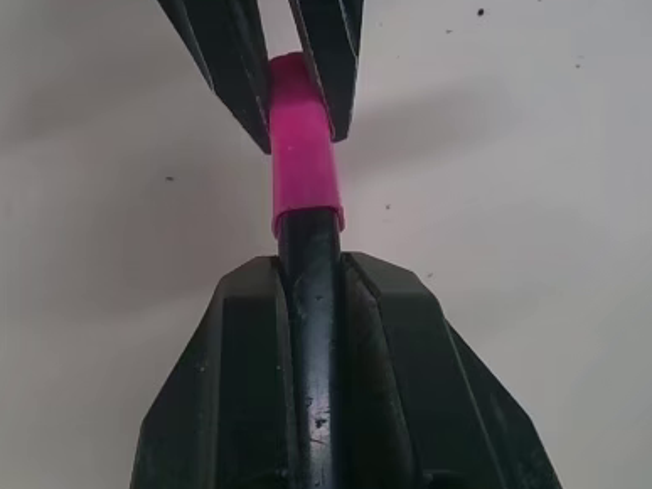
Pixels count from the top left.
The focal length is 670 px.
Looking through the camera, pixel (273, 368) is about 6.9 centimetres away.
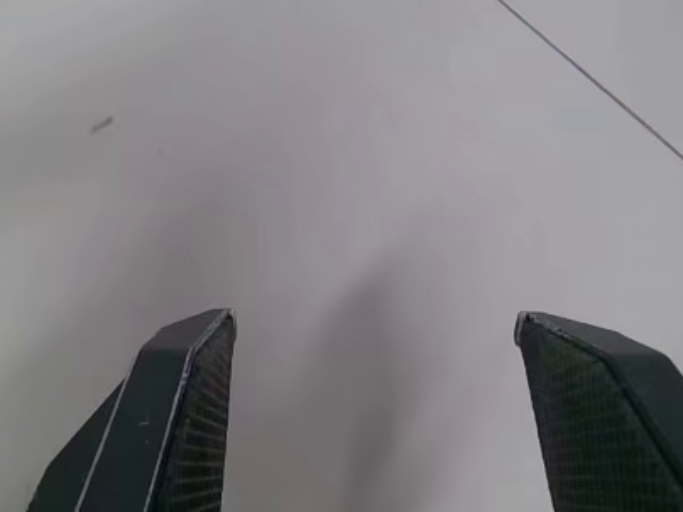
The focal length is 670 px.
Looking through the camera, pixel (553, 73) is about 23.2 centimetres away.
